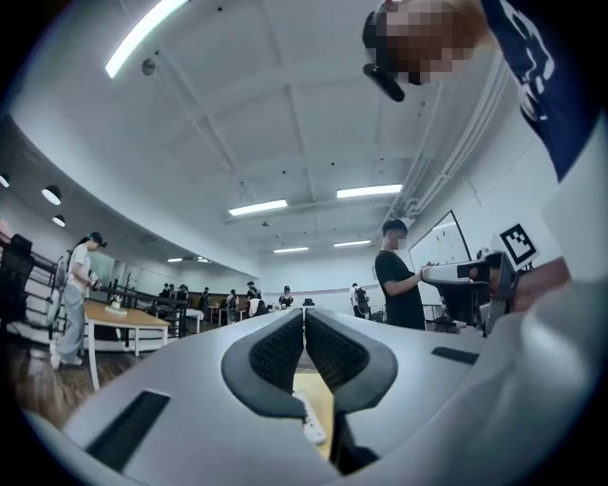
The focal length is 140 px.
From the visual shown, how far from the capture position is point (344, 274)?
605.6 cm

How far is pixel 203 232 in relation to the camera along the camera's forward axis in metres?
3.566

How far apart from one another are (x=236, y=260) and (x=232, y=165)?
3349mm

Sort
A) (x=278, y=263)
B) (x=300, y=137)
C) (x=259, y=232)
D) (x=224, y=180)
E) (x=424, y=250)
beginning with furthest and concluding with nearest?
1. (x=278, y=263)
2. (x=259, y=232)
3. (x=224, y=180)
4. (x=300, y=137)
5. (x=424, y=250)

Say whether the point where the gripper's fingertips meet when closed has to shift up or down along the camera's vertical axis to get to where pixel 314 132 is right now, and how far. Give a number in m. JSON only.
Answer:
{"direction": "up", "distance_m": 2.136}

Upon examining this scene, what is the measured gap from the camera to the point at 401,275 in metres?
1.005

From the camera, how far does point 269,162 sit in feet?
9.580

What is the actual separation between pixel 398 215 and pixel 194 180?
18.488 ft

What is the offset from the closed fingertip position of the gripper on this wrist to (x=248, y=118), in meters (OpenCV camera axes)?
(-0.989, -2.254, 1.912)

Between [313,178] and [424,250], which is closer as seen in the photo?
[424,250]

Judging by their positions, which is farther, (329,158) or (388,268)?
(329,158)

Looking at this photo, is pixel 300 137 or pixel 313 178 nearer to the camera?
pixel 300 137

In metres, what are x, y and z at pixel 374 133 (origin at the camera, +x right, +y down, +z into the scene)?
(1.438, -2.160, 2.317)

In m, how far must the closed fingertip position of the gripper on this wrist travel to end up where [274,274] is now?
6.726

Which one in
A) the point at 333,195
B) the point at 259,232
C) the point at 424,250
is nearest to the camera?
the point at 424,250

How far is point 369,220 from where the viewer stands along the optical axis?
191.45 inches

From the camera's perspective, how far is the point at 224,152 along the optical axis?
8.321ft

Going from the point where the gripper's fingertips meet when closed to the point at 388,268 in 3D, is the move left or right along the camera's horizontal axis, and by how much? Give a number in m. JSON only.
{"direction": "right", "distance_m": 0.672}

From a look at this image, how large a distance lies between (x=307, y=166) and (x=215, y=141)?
2037 millimetres

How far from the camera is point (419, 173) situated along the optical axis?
2.556m

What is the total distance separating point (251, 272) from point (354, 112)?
628.8 cm

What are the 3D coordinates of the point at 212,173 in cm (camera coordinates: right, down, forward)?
(-218.6, -162.4, 294.0)

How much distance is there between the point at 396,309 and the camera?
95.4 cm

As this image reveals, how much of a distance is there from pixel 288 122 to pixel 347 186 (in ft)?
7.070

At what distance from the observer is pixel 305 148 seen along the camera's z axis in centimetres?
264.1

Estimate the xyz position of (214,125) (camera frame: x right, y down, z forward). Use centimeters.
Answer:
(-165.4, -214.1, 199.0)

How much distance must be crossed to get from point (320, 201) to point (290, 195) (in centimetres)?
86.7
